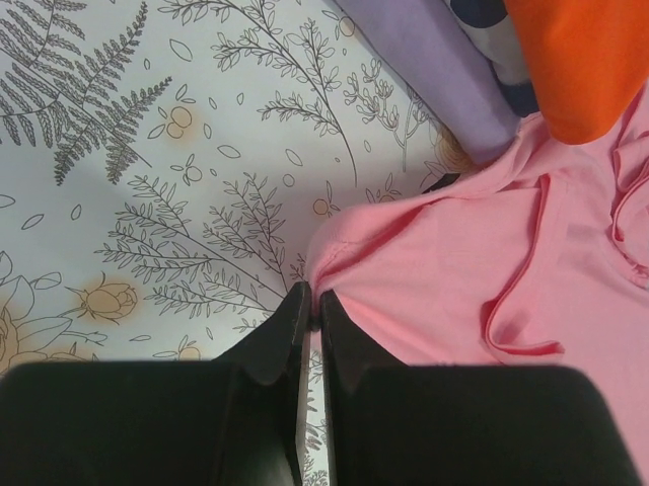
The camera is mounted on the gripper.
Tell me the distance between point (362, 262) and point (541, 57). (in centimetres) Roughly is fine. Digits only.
12

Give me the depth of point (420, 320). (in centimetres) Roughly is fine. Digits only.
23

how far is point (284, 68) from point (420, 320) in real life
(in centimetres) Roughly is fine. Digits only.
16

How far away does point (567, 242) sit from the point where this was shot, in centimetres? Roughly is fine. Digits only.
30

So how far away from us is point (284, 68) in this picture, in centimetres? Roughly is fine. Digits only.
18

